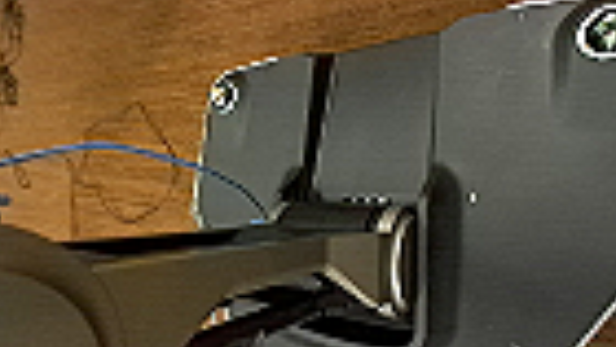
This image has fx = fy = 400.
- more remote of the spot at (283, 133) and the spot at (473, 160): spot at (283, 133)
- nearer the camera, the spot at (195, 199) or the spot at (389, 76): spot at (389, 76)
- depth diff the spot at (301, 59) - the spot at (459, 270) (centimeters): 19
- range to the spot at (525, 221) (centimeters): 40
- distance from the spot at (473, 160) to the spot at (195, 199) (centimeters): 45
